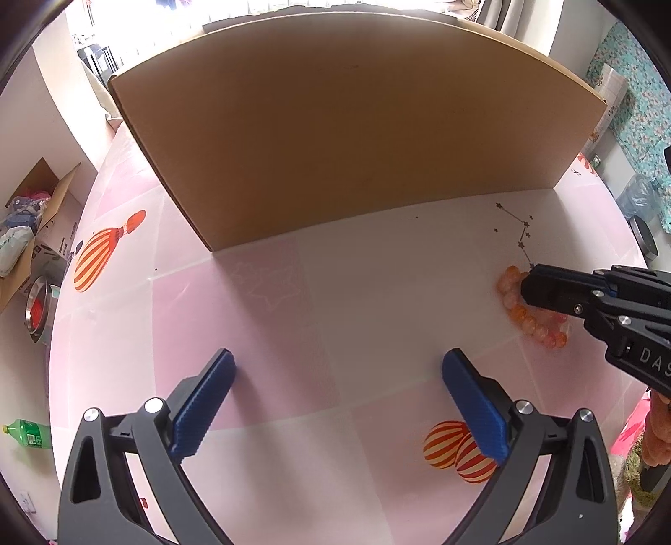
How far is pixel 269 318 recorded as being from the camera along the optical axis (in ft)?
0.399

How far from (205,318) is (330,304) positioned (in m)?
0.066

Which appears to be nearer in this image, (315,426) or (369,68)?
(369,68)

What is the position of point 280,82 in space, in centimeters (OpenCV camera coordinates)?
(-1.8, -6.5, 6.4)

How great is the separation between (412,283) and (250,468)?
0.396 feet

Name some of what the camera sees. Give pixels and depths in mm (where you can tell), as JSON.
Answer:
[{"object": "green bottle", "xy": [27, 434]}, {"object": "tall brown cardboard box", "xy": [336, 138], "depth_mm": 92}, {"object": "table", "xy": [378, 272], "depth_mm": 131}, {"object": "metal bowl", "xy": [38, 310]}]

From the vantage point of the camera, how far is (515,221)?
0.148 meters

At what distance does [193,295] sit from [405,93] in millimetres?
142

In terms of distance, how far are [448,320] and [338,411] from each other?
6.8cm

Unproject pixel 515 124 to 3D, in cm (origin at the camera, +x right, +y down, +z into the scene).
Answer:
(9.8, -8.6, 9.5)

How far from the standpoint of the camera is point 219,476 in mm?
86

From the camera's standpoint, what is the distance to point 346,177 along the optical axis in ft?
0.377

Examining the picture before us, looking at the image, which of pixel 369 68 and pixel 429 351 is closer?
pixel 369 68

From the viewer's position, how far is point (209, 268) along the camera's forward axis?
0.440 feet

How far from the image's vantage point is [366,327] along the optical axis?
119 mm

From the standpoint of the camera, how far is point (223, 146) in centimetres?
8.0

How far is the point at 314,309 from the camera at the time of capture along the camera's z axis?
12.3 centimetres

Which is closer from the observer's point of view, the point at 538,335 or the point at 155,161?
the point at 155,161
